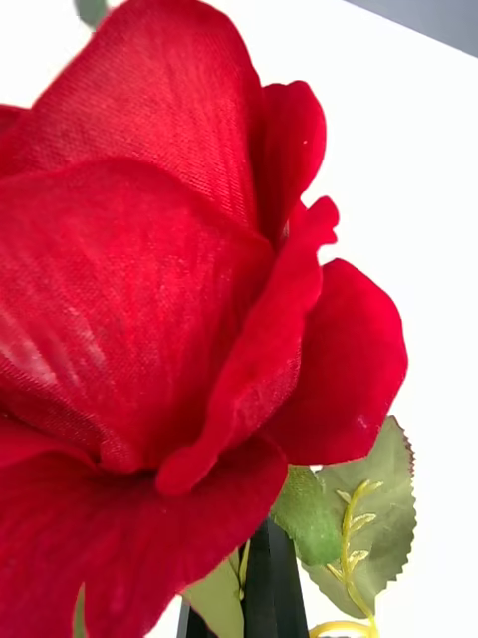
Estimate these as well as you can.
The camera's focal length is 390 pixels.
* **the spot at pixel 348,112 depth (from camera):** 33.8 cm
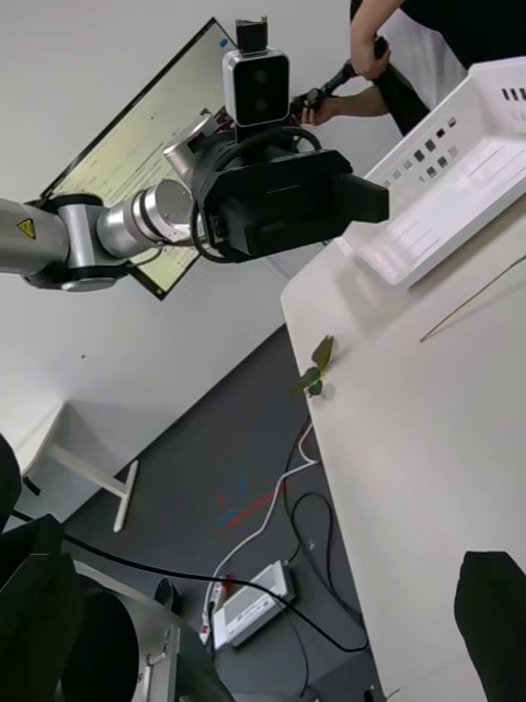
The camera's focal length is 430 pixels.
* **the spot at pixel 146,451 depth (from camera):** 323.9 cm
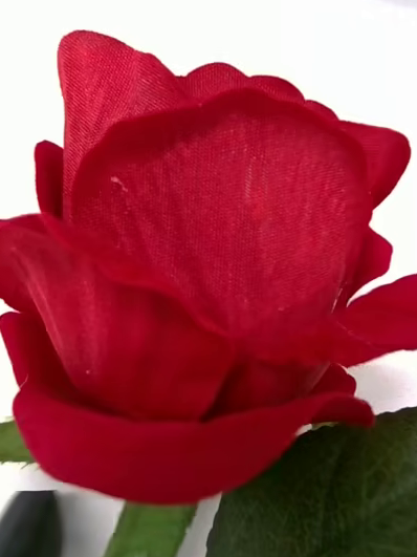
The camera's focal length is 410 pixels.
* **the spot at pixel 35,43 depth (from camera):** 13.3 cm
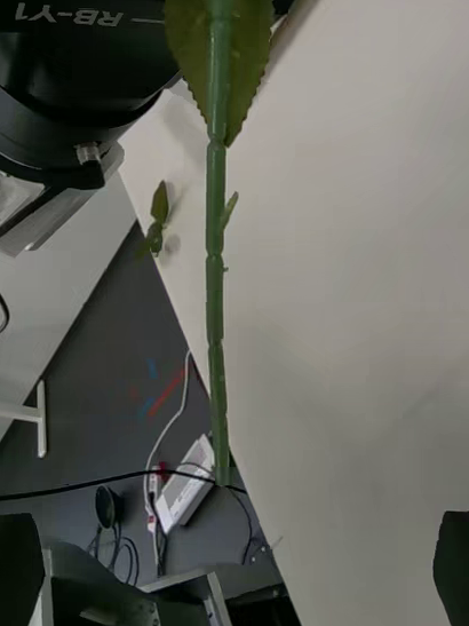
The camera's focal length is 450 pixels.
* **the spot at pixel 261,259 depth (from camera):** 45.2 cm
